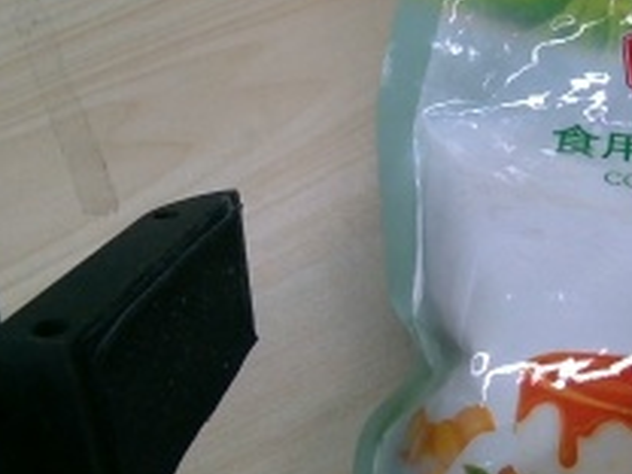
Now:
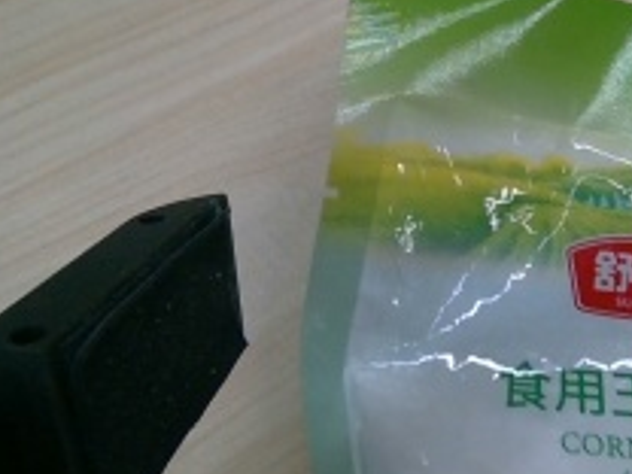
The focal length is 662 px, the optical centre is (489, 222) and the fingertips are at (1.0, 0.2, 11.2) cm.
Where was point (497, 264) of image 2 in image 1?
[557, 40]
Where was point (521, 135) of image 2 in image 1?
out of view
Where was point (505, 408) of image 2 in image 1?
[555, 152]
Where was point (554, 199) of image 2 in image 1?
out of view
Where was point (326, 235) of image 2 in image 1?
out of view
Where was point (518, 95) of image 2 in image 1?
out of view
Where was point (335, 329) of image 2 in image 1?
[410, 76]
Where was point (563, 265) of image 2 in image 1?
[618, 50]
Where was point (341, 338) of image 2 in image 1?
[415, 84]
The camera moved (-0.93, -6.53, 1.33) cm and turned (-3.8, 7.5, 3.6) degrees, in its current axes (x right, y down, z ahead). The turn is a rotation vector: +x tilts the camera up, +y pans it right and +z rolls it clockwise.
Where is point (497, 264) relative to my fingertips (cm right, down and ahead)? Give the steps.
Same point in image 1: (557, 40)
Lens distortion: small
Corrected for the turn = (557, 40) rotated by (3.8, -7.5, -3.6) degrees = (457, -9)
Parallax in y = -9 − 264 = -273 px
Pixels from centre = -9 − 222 = -231 px
Depth = (focal length × move down − pixels from centre × move ahead) ÷ parallax = (662 × (-6.53) − (-231) × 1.33) ÷ (-273) = (-4322.86 − (-307.23)) ÷ (-273) = -4015.63 ÷ (-273) = 14.7 cm
Right of the camera = (x − centre x) × depth ÷ focal length = (497 − 489) × 14.7 ÷ 662 = 0.2 cm
Down from the camera = (y − centre y) × depth ÷ focal length = (264 − 222) × 14.7 ÷ 662 = 0.9 cm
From the fingertips = (right, down, depth) − fingertips = (0.2, 0.9, 14.7) − (1.0, 0.2, 11.2) = (-0.8, 0.7, 3.5) cm
Between the fingers? no
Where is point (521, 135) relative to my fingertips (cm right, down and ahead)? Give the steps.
Same point in image 1: out of view, so can't triangulate
Estimated depth ≈ 14.7 cm
Right of the camera = (x − centre x) × depth ÷ focal length = (521 − 489) × 14.7 ÷ 662 = 0.7 cm
Down from the camera = (y − centre y) × depth ÷ focal length = (135 − 222) × 14.7 ÷ 662 = -1.9 cm
From the fingertips = (right, down, depth) − fingertips = (0.7, -1.9, 14.7) − (1.0, 0.2, 11.2) = (-0.3, -2.1, 3.5) cm
Between the fingers? no
